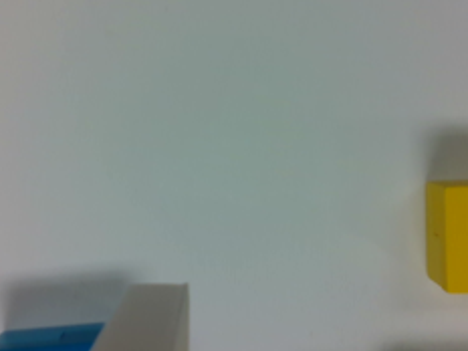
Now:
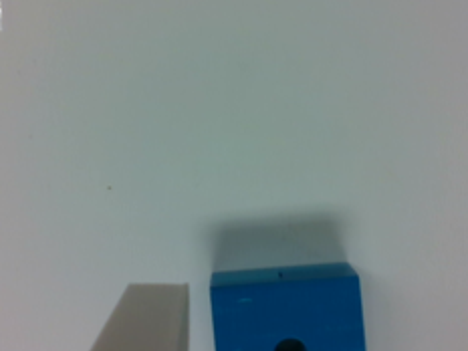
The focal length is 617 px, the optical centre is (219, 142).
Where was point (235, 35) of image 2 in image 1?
[25, 87]
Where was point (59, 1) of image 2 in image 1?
out of view
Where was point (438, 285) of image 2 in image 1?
[228, 334]
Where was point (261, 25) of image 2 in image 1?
[51, 77]
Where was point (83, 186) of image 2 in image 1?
out of view
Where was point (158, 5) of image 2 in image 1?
out of view
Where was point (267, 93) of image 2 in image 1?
[58, 145]
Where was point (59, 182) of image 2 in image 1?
out of view
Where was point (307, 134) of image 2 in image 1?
[99, 185]
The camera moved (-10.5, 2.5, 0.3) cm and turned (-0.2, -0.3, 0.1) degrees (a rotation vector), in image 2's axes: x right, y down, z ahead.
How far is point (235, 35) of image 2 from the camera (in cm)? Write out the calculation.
In image 1: (25, 87)
Lens distortion: small
Corrected for the turn = (25, 87) rotated by (0.2, 0.3, -0.1) degrees = (28, 85)
Disparity in x = 28 − 235 = -207 px
Pixels from centre = 28 − 219 = -191 px
Depth = (focal length × move right − pixels from centre × move ahead) / disparity = (617 × (-10.5) − (-191) × 0.3) / (-207) = (-6478.5 − (-57.3)) / (-207) = -6421.2 / (-207) = 31.0 cm
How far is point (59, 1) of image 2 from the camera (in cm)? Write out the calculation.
In image 1: out of view, so can't triangulate
Depth by eye ≈ 31.4 cm
